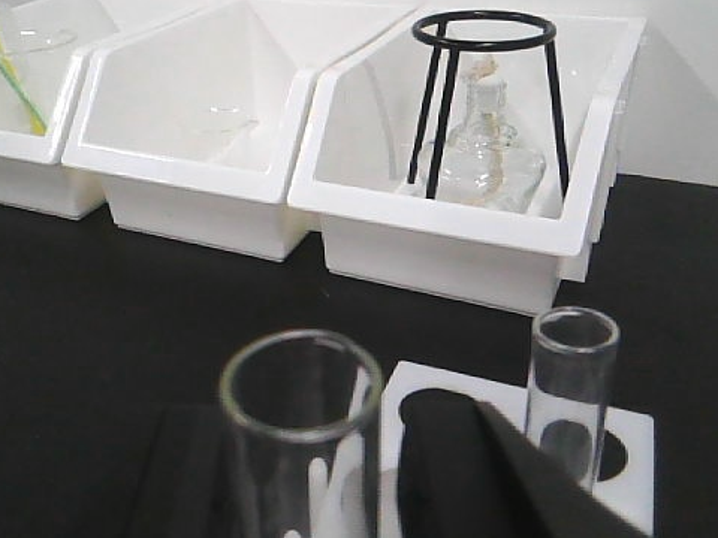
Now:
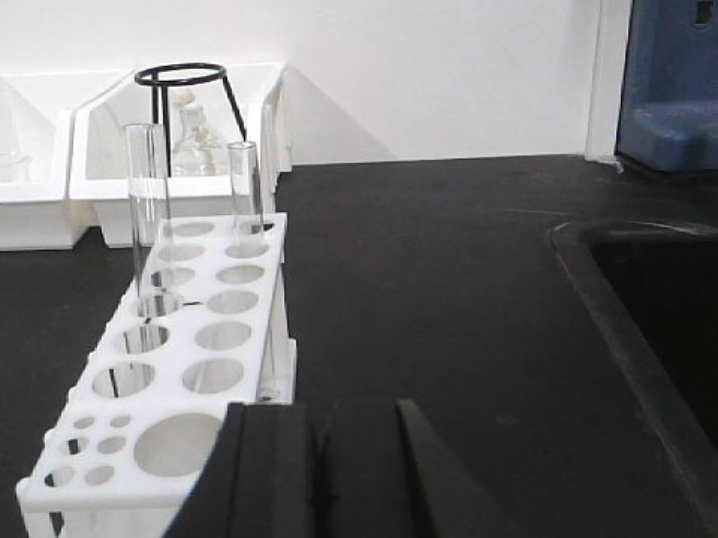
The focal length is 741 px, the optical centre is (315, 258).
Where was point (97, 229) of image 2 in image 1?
[319, 237]
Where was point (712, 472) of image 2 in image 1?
out of view
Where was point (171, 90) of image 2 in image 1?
[464, 55]
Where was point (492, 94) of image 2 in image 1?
out of view
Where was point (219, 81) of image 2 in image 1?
[540, 48]
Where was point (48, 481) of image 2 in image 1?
out of view
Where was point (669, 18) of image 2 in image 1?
out of view
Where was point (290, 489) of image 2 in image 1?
on the gripper
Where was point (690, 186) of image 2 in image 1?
out of view
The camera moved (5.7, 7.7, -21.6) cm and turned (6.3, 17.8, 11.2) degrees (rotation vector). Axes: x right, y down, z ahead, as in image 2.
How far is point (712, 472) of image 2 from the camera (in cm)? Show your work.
In image 1: out of view, so can't triangulate
Depth by eye ≈ 35.0 cm
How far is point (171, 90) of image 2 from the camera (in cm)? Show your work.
In image 1: (464, 55)
Lens distortion: small
Corrected for the turn = (464, 55) rotated by (-6.3, -17.8, -11.2) degrees = (199, 139)
Shift in y = 139 - 90 = 49 px
Pixels from centre = 139 - 258 = -119 px
Depth = (focal length × move down - pixels from centre × move ahead) / shift = (741 × 7.7 - (-119) × (-21.6)) / 49 = (5705.7 - 2570.4) / 49 = 3135.3 / 49 = 64.0 cm
